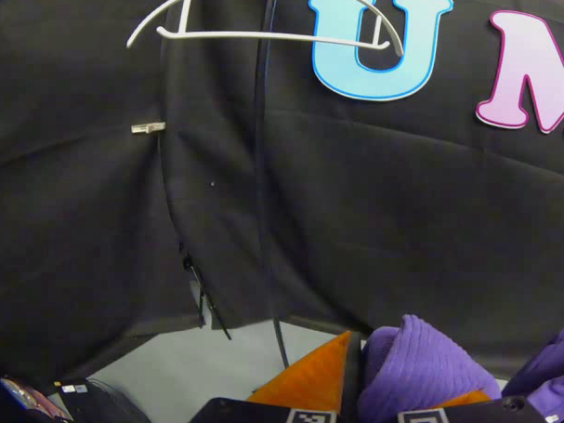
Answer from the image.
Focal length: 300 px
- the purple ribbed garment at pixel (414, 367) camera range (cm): 9
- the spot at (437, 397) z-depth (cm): 7
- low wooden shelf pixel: Not found.
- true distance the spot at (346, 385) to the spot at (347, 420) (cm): 2
